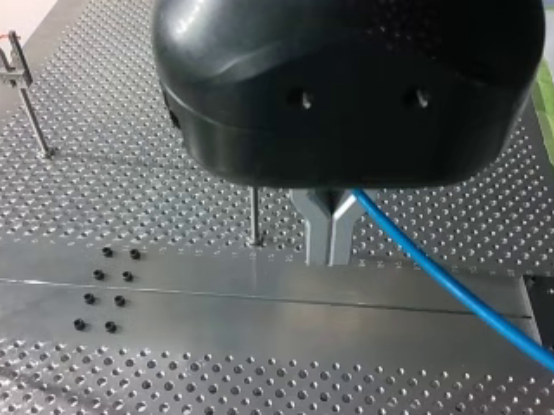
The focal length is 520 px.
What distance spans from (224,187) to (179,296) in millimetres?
164

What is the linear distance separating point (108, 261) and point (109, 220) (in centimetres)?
6.2

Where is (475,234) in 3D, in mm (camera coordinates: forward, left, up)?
(603, -229, -31)

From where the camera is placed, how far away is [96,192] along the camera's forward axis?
64.2 centimetres

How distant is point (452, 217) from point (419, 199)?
0.044 metres

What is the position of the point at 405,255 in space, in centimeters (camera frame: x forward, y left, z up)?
(58.1, -14.4, -5.3)

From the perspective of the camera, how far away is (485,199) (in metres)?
0.640

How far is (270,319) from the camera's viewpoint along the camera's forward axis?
0.523 m

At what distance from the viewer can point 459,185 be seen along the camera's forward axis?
2.154 feet

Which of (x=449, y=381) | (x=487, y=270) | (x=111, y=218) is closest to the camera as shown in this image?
(x=449, y=381)

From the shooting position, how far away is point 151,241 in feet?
1.937

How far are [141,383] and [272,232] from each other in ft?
0.713

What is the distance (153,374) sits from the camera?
0.479m

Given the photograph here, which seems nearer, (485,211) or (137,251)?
(137,251)

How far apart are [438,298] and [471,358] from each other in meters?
0.070

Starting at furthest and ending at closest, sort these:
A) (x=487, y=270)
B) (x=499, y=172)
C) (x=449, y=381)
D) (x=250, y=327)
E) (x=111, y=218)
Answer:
(x=499, y=172)
(x=111, y=218)
(x=487, y=270)
(x=250, y=327)
(x=449, y=381)

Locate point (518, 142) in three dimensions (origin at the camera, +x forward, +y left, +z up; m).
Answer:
(0.716, -0.329, 0.088)

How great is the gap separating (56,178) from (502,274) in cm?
53.5

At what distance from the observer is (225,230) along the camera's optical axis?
0.603m

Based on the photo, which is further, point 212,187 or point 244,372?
point 212,187

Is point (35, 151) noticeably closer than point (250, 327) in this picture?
No

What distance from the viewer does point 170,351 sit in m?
0.496

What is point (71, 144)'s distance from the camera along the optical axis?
27.62 inches
